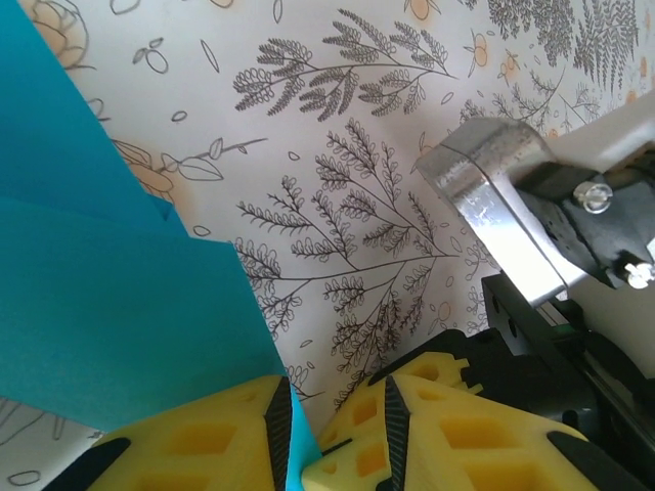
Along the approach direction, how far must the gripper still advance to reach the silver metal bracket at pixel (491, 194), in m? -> 0.012 m
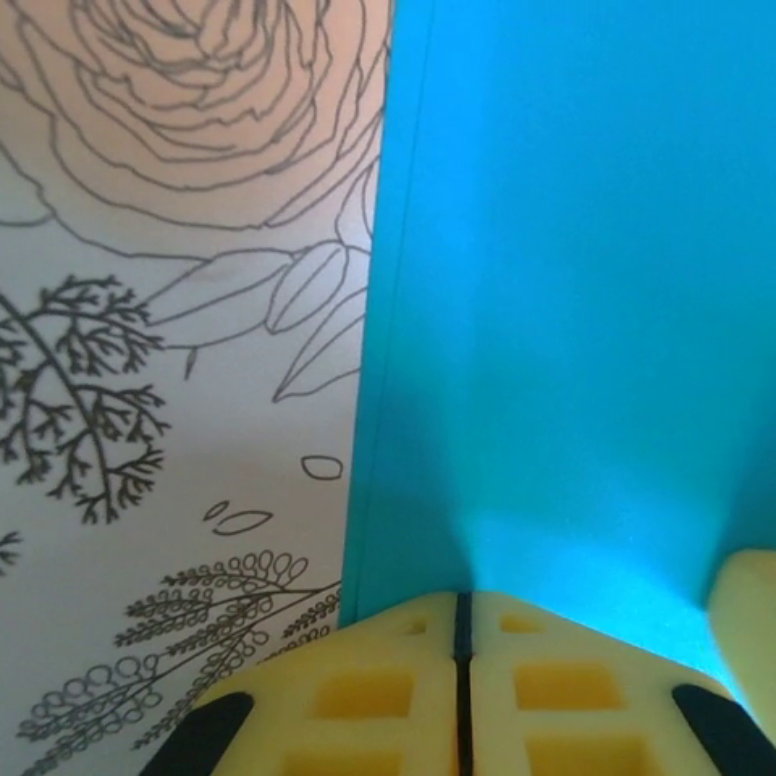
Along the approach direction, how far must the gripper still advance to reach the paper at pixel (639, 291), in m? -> 0.009 m
